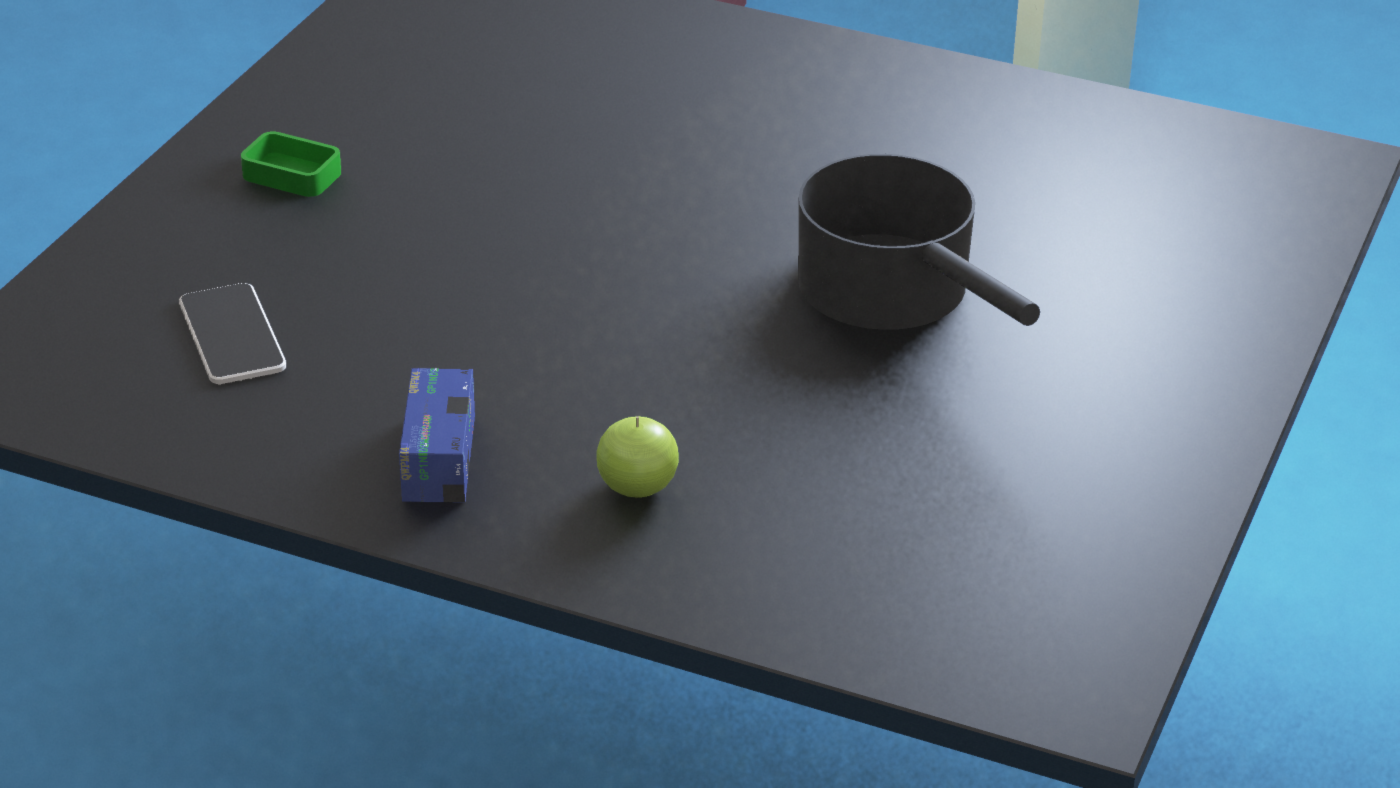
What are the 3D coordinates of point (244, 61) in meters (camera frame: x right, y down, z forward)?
(-0.722, -0.527, 4.474)

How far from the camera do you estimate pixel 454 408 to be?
250.5 cm

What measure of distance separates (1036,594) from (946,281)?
1.367ft

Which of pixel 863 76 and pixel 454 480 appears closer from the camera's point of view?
pixel 454 480

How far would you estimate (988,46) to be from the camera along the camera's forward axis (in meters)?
4.543

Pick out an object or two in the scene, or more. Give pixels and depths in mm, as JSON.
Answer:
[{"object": "pot", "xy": [892, 217], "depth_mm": 2823}, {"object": "box", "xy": [437, 435], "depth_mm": 2473}]

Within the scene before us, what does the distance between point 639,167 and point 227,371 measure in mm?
536

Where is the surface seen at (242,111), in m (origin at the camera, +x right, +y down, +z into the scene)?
(-0.490, -0.302, 3.022)

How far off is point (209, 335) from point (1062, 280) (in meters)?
0.830

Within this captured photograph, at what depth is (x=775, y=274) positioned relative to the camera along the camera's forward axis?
9.126 ft

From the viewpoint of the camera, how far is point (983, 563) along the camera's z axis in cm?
242.5

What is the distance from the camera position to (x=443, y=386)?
253.2 cm

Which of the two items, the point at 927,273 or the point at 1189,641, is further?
the point at 927,273

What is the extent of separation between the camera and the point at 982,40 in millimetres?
4559

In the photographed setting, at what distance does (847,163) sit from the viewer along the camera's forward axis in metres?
2.780

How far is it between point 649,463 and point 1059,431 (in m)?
0.394

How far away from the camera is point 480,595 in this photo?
2400mm

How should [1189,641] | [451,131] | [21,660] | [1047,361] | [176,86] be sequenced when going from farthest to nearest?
[176,86] → [21,660] → [451,131] → [1047,361] → [1189,641]
